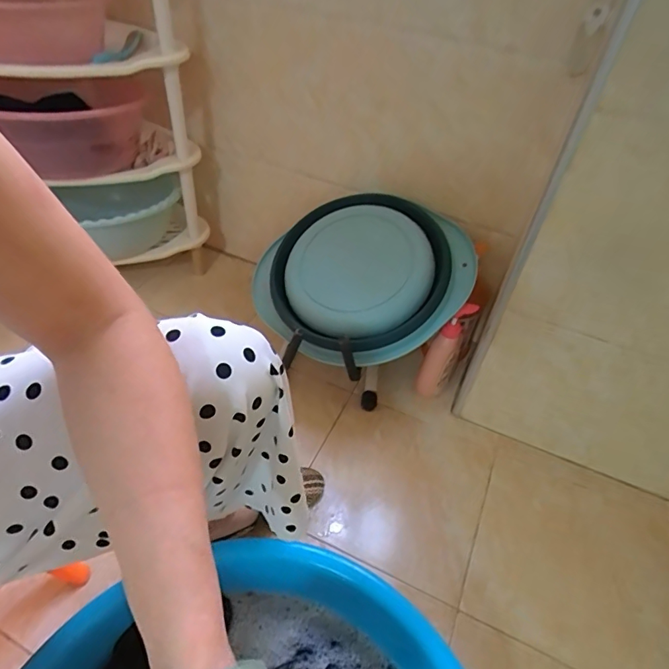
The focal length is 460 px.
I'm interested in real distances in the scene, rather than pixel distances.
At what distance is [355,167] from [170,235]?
0.524 m

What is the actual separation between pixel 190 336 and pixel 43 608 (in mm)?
551

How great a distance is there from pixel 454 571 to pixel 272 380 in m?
0.515

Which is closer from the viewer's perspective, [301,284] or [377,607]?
[377,607]

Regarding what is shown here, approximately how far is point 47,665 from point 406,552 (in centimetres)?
48.4

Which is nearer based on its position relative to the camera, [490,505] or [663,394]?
[663,394]

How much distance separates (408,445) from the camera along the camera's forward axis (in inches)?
34.23

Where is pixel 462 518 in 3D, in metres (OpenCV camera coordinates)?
(0.215, 0.309, 0.770)

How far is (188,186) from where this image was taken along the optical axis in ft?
3.418

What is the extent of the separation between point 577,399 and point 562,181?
15.49 inches

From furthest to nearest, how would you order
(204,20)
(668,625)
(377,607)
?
(204,20) → (668,625) → (377,607)

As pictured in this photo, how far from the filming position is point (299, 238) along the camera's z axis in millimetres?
912

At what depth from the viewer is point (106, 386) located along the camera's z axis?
275 mm

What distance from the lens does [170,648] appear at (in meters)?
0.231

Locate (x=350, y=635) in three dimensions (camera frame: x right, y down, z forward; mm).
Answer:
(19, 364, 555)

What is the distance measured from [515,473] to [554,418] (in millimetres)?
123

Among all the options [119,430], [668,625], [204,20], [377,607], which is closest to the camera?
[119,430]

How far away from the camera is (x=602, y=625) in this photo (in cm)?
67.2

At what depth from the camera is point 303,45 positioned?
899 mm

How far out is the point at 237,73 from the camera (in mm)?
957

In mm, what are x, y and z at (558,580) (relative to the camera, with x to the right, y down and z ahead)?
(352, 385, 719)

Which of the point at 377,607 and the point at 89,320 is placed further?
the point at 377,607

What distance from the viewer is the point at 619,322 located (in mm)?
655
